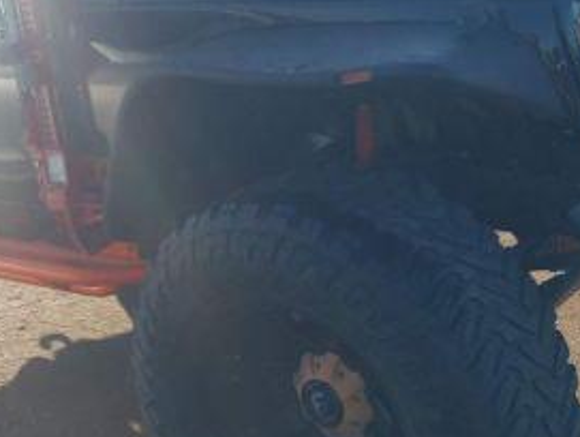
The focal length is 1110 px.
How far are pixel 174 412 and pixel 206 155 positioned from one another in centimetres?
71

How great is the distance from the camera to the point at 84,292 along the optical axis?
3.50 metres

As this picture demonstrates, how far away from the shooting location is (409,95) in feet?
8.81

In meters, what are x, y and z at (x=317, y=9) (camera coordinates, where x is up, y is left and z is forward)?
(0.51, -0.07, 2.68)

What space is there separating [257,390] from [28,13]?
4.12 feet

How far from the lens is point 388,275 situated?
8.18 ft

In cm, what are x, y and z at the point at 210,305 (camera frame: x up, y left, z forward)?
(-22, 20, 282)

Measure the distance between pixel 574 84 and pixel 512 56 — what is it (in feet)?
0.59

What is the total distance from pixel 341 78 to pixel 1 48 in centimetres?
128

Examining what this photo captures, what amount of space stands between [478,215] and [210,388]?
2.85 feet

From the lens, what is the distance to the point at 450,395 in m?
2.45

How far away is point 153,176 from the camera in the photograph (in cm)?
308

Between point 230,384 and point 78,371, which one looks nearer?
point 230,384

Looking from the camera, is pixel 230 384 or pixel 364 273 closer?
pixel 364 273

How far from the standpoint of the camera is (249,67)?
8.65ft

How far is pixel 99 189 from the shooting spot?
3.33m

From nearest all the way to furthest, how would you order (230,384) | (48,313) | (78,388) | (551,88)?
(551,88) → (230,384) → (78,388) → (48,313)

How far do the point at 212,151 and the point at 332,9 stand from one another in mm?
635

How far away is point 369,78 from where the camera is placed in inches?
97.6

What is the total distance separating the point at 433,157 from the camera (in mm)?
2895

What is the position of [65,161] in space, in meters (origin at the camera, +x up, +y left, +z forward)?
(0.17, 0.67, 3.27)

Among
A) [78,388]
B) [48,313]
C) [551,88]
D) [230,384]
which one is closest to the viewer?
[551,88]
